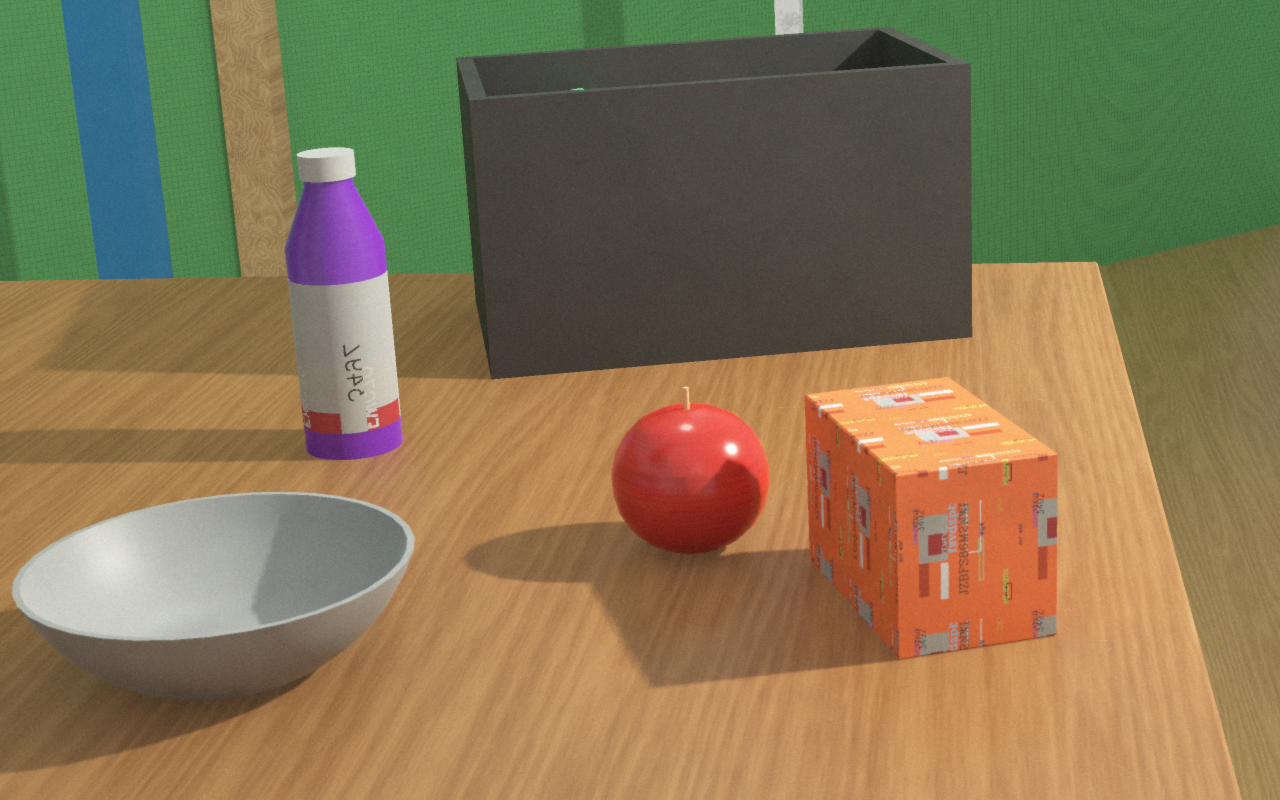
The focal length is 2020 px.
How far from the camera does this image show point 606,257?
47.88 inches

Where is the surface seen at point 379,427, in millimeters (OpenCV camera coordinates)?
(-141, 15, 1097)

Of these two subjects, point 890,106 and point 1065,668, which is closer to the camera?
point 1065,668

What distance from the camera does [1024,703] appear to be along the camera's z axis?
2.526 ft

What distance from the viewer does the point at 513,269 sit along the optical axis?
3.974ft

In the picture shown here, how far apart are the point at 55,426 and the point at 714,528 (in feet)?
1.538

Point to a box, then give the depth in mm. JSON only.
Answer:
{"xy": [932, 516], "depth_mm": 798}

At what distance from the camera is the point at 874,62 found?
1.395 meters

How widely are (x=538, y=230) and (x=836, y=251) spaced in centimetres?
18.3

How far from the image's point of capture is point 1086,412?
1.105 m

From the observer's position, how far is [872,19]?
4.456 metres

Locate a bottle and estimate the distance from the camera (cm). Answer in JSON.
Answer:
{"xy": [341, 314], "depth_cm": 107.2}

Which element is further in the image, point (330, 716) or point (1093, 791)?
point (330, 716)

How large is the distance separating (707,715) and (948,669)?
0.332 feet

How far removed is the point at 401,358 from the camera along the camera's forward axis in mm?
1286

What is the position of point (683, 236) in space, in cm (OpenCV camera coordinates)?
(2.6, -9.8, 121.9)

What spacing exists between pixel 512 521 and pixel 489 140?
0.290m

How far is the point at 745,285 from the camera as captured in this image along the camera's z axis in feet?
4.043

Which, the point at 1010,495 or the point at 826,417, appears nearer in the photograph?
the point at 1010,495
